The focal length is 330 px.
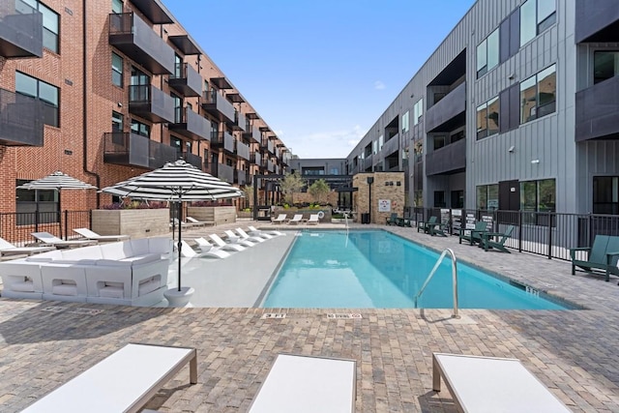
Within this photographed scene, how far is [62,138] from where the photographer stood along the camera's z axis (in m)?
13.1

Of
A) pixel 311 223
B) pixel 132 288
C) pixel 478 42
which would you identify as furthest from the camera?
pixel 311 223

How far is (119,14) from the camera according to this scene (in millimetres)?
15617

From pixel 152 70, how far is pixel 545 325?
21.0 metres

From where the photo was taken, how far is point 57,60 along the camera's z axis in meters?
12.9

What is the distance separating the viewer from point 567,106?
36.8 ft

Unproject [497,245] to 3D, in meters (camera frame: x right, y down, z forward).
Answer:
(6.05, 1.25, 10.52)

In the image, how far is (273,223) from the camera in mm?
23188

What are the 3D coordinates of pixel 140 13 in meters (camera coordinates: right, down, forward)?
(-9.30, -10.66, 18.02)

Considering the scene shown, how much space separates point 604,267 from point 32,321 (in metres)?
10.1

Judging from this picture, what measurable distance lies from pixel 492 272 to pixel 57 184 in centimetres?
1276

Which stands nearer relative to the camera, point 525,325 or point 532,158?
point 525,325

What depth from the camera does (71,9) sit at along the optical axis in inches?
530

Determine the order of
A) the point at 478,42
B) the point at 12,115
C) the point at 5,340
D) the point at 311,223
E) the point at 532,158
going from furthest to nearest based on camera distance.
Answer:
the point at 311,223 > the point at 478,42 > the point at 532,158 > the point at 12,115 > the point at 5,340

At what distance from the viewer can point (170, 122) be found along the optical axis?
19188 mm

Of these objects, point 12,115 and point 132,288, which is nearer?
point 132,288

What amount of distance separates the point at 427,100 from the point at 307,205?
16.0 m

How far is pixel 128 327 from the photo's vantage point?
4.29 metres

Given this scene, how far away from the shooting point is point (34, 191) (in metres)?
12.1

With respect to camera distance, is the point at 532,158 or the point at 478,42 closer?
the point at 532,158

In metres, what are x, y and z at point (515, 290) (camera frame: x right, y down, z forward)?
(4.18, 1.71, 6.66)

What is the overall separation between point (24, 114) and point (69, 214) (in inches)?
177

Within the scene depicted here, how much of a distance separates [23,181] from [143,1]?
11292 millimetres
